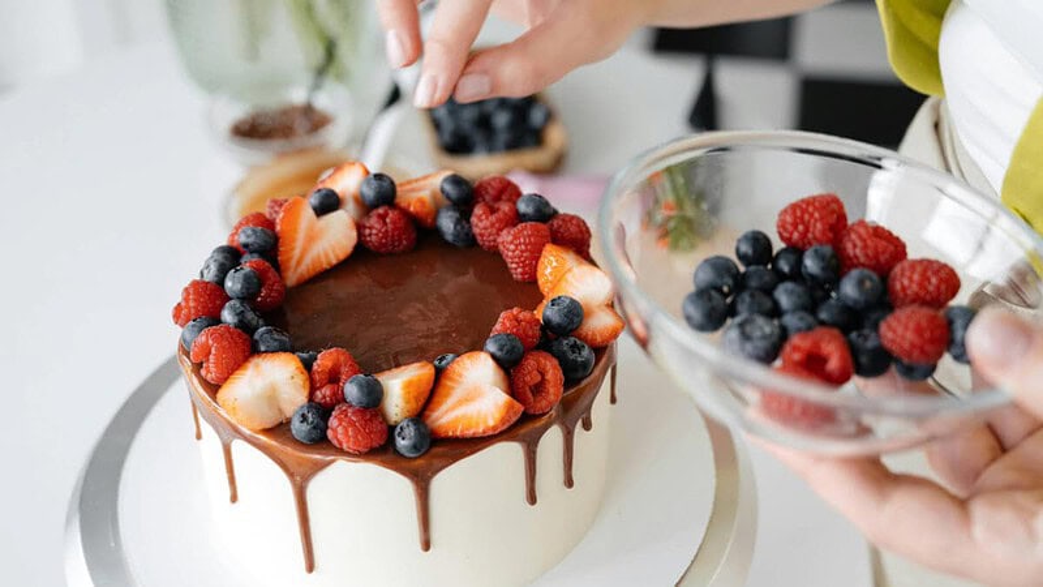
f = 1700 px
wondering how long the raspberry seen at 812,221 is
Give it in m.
0.024 m

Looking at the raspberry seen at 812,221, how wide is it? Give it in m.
0.016 m

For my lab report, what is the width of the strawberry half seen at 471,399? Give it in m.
0.029 m

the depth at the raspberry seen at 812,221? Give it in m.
0.587 m

